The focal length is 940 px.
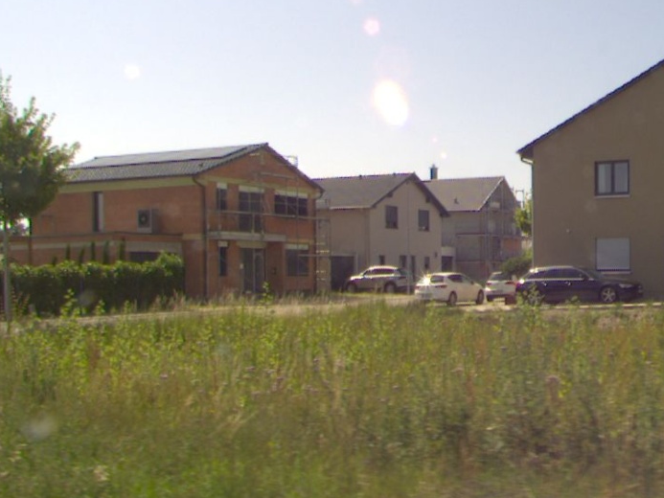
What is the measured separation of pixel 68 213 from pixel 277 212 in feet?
34.8

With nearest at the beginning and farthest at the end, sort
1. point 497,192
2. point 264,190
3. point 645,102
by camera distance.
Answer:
point 645,102
point 264,190
point 497,192

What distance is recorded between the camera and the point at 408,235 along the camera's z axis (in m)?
55.0

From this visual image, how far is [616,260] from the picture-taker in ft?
115

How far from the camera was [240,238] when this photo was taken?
1898 inches

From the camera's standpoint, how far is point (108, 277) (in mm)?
38420

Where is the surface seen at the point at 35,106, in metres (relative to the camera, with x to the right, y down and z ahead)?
(-7.24, -3.41, 25.73)

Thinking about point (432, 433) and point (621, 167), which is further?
point (621, 167)

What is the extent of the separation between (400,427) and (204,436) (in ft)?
4.74

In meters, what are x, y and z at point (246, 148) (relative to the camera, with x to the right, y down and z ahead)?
(-4.19, -4.97, 51.01)

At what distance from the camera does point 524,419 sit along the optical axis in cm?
628

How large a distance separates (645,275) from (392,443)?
2967 centimetres

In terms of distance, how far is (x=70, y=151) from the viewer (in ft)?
83.5

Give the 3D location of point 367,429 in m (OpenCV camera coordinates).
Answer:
(0.25, 1.18, 6.44)

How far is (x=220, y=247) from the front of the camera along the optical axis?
47.0 meters

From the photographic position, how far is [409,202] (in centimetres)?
6405

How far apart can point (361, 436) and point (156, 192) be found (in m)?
43.6

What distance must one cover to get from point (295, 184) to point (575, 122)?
68.9 ft

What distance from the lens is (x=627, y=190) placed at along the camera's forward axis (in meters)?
35.1

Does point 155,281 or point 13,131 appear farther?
point 155,281

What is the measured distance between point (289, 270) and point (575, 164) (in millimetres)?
20872

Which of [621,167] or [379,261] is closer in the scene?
[621,167]

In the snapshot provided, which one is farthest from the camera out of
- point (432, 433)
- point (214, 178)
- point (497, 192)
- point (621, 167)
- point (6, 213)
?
point (497, 192)
